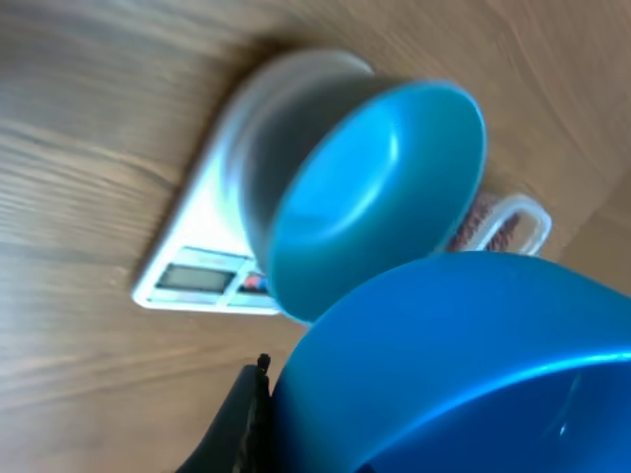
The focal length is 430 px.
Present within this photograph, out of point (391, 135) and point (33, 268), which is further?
point (391, 135)

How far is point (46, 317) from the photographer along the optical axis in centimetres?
27.6

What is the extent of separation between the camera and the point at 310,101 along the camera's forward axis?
23.0cm

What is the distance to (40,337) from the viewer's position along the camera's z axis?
282mm

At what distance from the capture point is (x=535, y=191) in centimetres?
64.0

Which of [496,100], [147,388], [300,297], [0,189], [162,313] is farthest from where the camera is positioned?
[496,100]

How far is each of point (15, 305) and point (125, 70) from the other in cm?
16.5

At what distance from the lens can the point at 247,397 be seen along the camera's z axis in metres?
0.07

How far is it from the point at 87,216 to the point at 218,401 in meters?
0.28

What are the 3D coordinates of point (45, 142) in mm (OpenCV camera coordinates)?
(-144, -50, 218)

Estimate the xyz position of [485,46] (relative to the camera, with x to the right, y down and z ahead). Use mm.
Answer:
(151, -170, 389)

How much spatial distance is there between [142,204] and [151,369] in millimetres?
172

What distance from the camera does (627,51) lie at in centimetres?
56.0

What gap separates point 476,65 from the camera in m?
0.40

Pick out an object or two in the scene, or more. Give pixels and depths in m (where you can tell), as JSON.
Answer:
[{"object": "small blue scoop", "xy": [497, 368]}, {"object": "bowl", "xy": [379, 185], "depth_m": 0.334}, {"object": "white scale", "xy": [201, 277], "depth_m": 0.317}]

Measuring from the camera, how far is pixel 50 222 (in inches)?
9.58

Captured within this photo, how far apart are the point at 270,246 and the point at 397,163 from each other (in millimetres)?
151

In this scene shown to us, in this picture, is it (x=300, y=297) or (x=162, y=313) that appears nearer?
(x=300, y=297)
